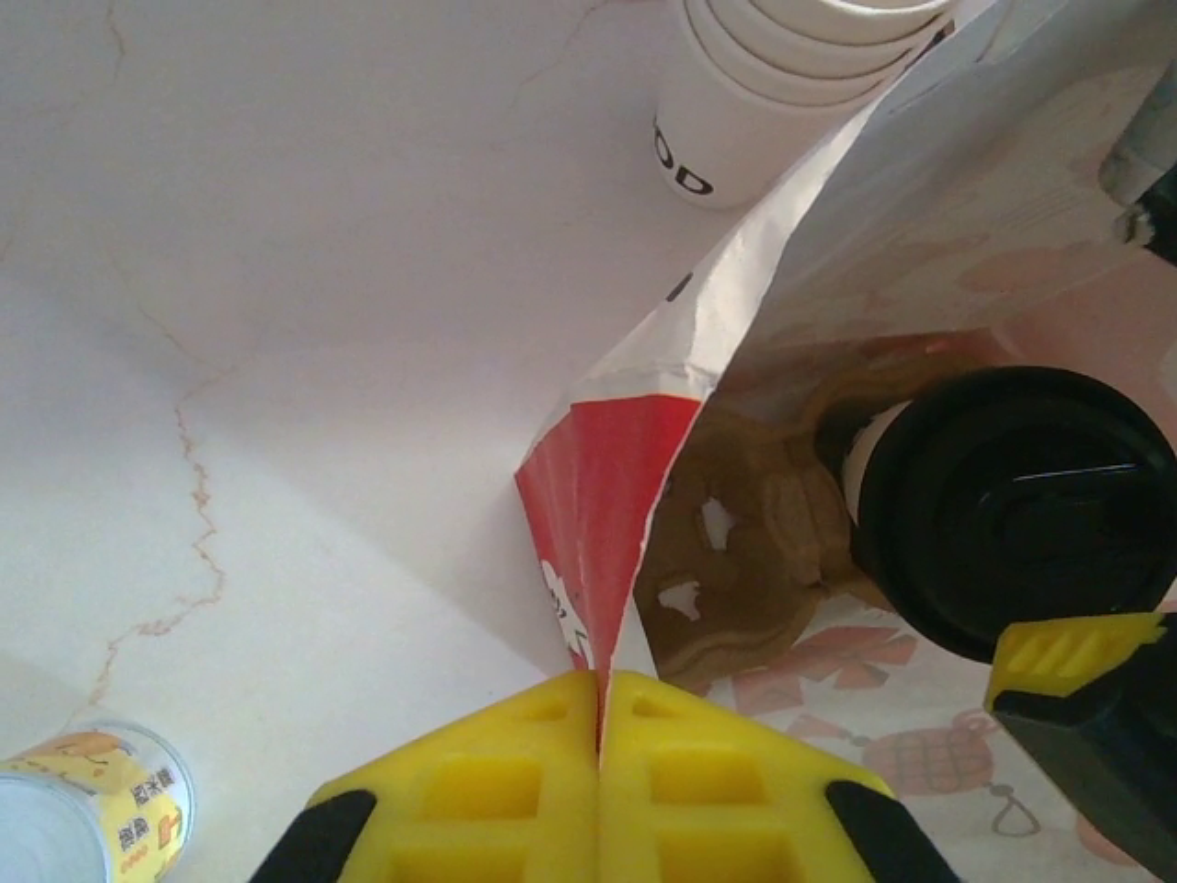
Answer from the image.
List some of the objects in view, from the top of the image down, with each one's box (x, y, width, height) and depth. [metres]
white paper cup stack: [655, 0, 303, 208]; 0.238 m
coffee cup with black lid: [822, 366, 355, 296]; 0.193 m
yellow labeled can: [0, 721, 195, 162]; 0.248 m

